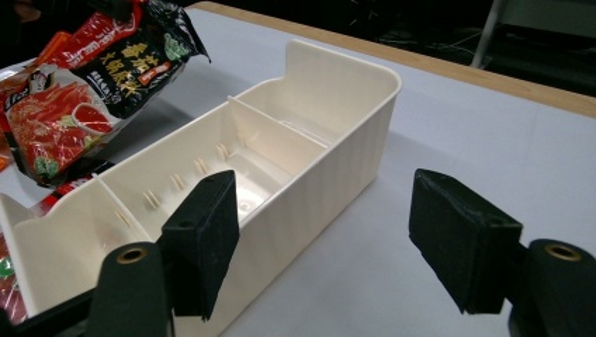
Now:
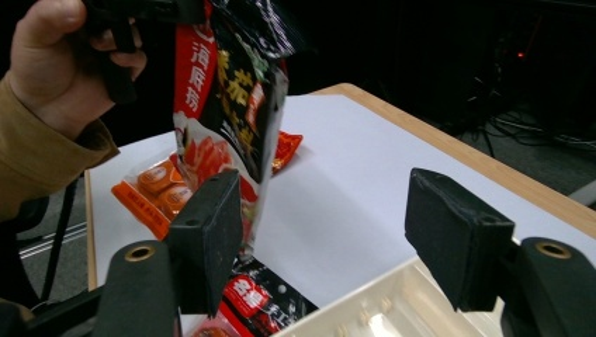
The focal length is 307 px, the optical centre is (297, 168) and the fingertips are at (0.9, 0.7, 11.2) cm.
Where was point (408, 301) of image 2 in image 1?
[246, 145]
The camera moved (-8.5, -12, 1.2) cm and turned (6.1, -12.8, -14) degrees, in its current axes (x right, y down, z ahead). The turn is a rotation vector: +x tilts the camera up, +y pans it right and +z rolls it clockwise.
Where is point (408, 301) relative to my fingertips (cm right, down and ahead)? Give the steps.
Same point in image 1: (246, 145)
Lens distortion: small
Corrected for the turn = (246, 145) rotated by (-6.1, 12.8, 14) degrees = (318, 174)
Disparity in y = 174 - 301 = -127 px
Pixels from centre = 174 - 168 = 6 px
Depth = (focal length * move down - pixels from centre * move ahead) / disparity = (307 * (-12) - 6 * 1.2) / (-127) = (-3684 - 7.2) / (-127) = -3691.2 / (-127) = 29.1 cm
Right of the camera = (x - centre x) * depth / focal length = (408 - 297) * 29.1 / 307 = 10.5 cm
Down from the camera = (y - centre y) * depth / focal length = (301 - 168) * 29.1 / 307 = 12.6 cm
Offset = (right, down, depth) - fingertips = (10.5, 12.6, 29.1) - (0.9, 0.7, 11.2) = (9.6, 11.9, 17.9) cm
Between the fingers? no
